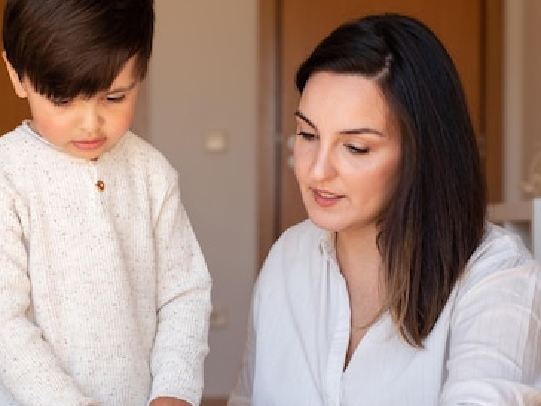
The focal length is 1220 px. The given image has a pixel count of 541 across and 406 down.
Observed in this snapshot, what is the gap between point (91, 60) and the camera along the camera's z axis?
1405 millimetres

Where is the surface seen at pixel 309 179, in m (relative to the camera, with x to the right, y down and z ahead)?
(0.04, -0.03, 1.35)

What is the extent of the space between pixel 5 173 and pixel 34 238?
9cm

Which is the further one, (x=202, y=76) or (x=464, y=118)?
(x=202, y=76)

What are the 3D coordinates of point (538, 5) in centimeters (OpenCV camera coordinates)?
(96, -71, 438)

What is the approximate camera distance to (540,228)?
8.73 feet

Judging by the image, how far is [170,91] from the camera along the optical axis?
493 centimetres

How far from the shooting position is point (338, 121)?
135 cm

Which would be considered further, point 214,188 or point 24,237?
point 214,188

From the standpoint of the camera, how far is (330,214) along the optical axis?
138 cm

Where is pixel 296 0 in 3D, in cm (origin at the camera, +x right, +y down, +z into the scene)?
(10, -80, 484)

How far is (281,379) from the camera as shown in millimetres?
1486

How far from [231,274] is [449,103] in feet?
11.9

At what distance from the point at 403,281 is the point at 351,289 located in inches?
6.5

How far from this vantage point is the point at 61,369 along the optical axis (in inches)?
54.8

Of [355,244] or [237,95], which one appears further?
[237,95]

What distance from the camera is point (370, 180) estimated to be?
4.44ft

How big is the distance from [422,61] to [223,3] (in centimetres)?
362

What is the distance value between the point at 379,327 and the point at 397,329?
1.3 inches

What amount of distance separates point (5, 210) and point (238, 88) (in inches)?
139

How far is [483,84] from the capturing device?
4859 millimetres
